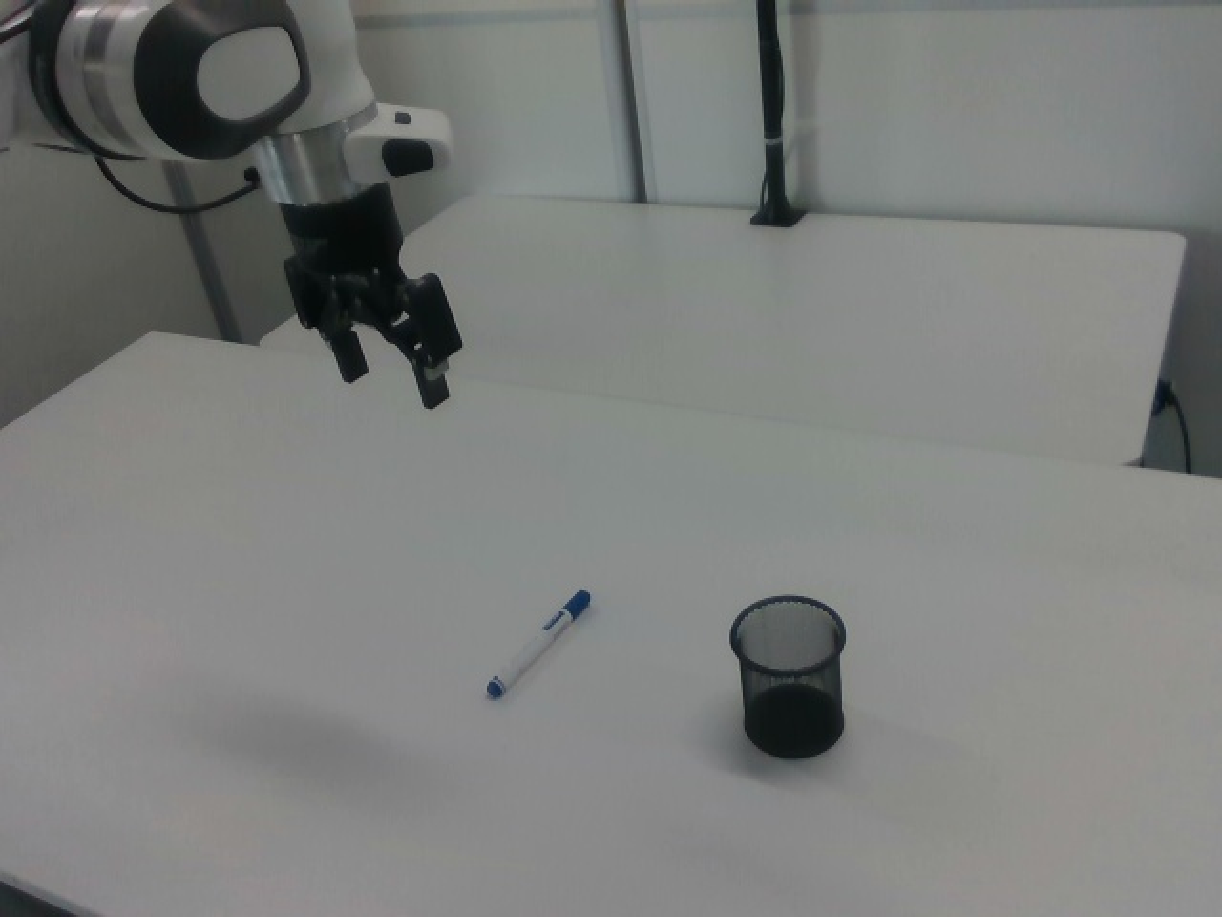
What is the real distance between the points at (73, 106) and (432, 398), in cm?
30.1
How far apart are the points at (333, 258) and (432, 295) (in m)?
0.07
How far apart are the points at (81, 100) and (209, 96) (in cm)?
8.2
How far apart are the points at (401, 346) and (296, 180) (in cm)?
13.9
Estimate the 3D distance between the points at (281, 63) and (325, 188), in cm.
9.5
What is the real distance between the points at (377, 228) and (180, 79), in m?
0.18
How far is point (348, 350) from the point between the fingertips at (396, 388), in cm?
5.0
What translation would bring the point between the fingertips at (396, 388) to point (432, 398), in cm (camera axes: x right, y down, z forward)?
3.4, 0.9, -3.7
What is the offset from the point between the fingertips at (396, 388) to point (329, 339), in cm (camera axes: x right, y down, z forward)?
-5.1, -3.8, -0.3
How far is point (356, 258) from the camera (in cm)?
79.0
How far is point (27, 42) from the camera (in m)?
0.68
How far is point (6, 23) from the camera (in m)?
0.69
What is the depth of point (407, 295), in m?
0.79
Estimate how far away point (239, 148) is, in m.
0.68
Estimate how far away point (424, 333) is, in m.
0.80
